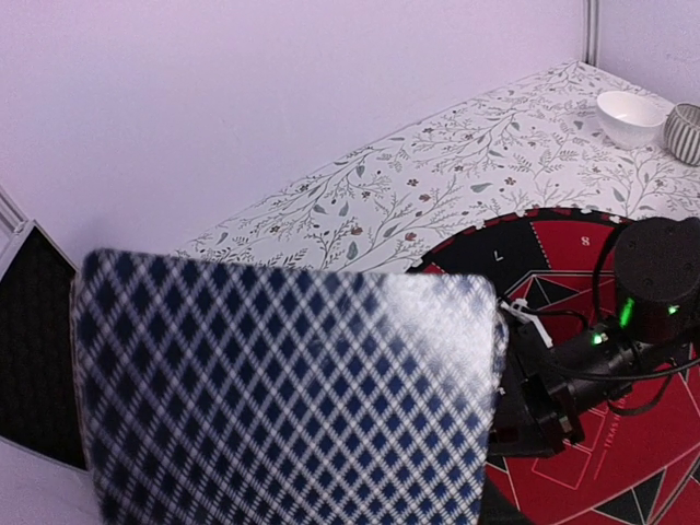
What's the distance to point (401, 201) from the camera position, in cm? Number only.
51
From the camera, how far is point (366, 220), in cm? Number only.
50
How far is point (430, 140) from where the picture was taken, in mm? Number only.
591
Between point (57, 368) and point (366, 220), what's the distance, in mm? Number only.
426
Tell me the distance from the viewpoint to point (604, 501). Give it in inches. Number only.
8
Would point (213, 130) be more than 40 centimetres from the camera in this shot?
yep
